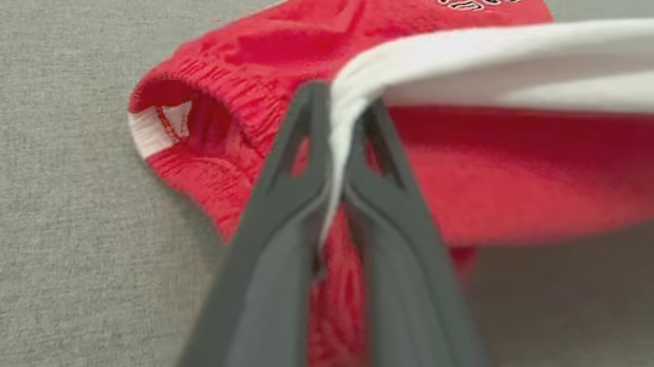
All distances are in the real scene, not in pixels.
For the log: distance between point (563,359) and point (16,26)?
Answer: That's roughly 11.2 inches.
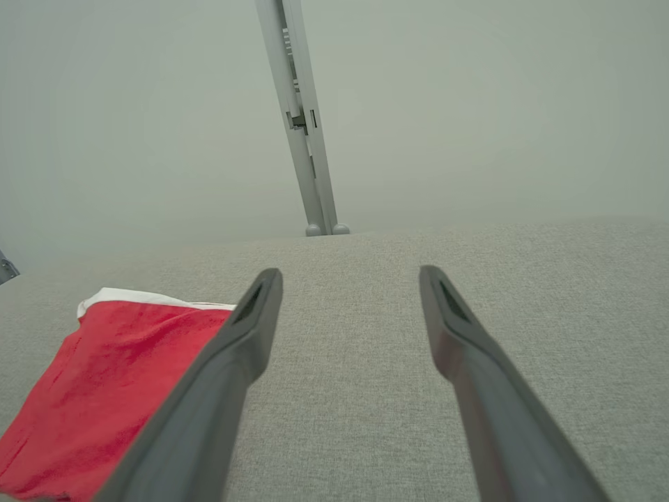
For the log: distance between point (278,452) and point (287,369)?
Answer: That's roughly 2.7 inches.
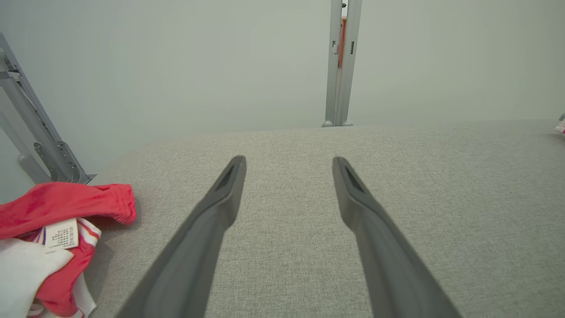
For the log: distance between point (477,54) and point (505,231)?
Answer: That's roughly 27.0 inches.
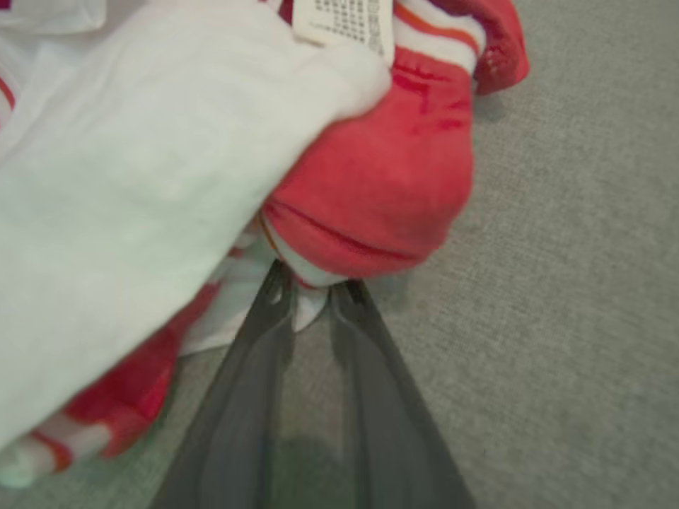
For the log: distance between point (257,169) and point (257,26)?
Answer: That's roughly 1.5 inches.
